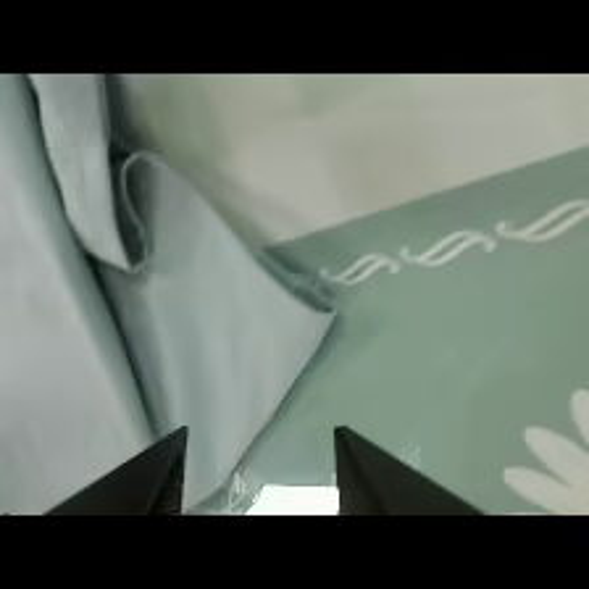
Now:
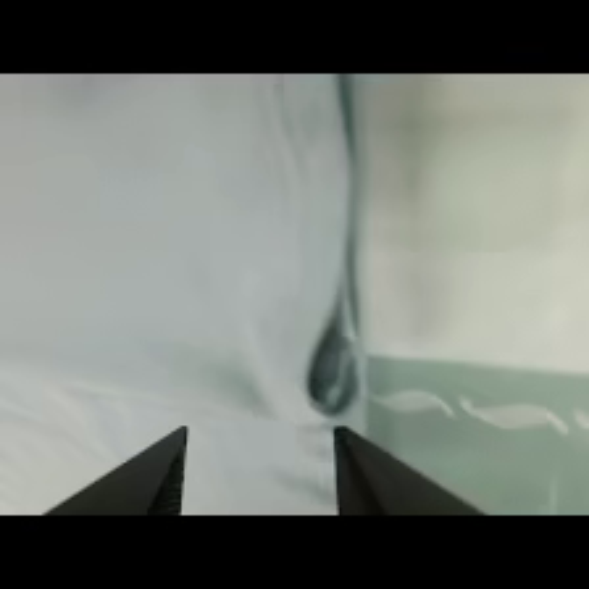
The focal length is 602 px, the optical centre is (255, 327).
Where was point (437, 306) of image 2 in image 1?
[354, 155]
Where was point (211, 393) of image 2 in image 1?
[212, 328]
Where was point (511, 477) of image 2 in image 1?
[471, 328]
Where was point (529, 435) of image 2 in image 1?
[468, 267]
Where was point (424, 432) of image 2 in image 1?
[384, 303]
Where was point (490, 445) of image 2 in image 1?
[441, 295]
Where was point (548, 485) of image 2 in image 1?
[505, 324]
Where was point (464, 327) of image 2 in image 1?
[379, 168]
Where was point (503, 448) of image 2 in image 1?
[452, 294]
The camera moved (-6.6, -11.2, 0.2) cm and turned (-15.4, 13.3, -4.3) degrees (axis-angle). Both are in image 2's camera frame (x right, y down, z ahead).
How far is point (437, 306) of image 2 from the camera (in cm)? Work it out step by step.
Same point in image 1: (354, 155)
Lens distortion: small
With the camera's turn undone = (354, 155) rotated by (15.4, -13.3, 4.3) degrees = (237, -32)
Disparity in y = -32 - 306 = -338 px
Pixels from centre = -32 - 327 = -359 px
Depth = (focal length × move down - pixels from centre × move ahead) / disparity = (602 × (-11.2) - (-359) × 0.2) / (-338) = (-6742.4 - (-71.8)) / (-338) = -6670.6 / (-338) = 19.7 cm
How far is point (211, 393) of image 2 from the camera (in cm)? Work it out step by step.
Same point in image 1: (212, 328)
Lens distortion: small
With the camera's turn undone = (212, 328) rotated by (15.4, -13.3, 4.3) degrees = (68, 149)
Disparity in y = 149 - 393 = -244 px
Pixels from centre = 149 - 327 = -178 px
Depth = (focal length × move down - pixels from centre × move ahead) / disparity = (602 × (-11.2) - (-178) × 0.2) / (-244) = (-6742.4 - (-35.6)) / (-244) = -6706.8 / (-244) = 27.5 cm
